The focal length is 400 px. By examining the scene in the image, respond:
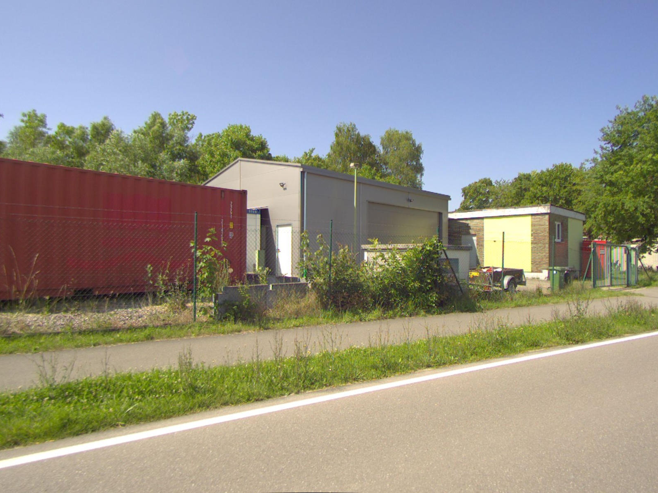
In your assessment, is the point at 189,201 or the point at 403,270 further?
the point at 403,270

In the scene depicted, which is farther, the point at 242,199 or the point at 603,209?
the point at 603,209

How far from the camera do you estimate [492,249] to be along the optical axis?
24129mm

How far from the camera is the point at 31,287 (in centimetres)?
763

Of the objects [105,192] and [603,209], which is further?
[603,209]

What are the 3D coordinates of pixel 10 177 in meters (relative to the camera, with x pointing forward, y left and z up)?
(7.41, 5.98, 1.25)

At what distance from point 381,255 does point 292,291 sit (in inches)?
104

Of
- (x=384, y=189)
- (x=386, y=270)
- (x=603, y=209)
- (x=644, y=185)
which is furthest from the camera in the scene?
(x=603, y=209)

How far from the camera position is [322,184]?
57.1 feet

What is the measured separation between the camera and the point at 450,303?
420 inches

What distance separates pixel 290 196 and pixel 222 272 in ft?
25.0

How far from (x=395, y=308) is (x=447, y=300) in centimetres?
189

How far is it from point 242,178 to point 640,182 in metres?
28.4

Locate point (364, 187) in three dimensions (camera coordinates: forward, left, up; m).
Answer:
(19.30, -1.66, 2.70)

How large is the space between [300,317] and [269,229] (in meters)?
9.96

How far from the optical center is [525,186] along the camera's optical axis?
69008 millimetres

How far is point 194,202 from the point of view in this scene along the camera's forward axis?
33.3ft

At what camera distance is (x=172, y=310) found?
26.7ft

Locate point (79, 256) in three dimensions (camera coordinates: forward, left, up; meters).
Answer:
(8.28, 5.21, -0.21)

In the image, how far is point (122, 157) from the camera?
35643 millimetres

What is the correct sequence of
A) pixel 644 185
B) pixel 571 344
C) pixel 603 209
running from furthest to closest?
pixel 603 209 → pixel 644 185 → pixel 571 344

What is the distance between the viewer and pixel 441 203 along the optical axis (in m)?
25.0

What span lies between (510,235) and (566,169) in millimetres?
45522
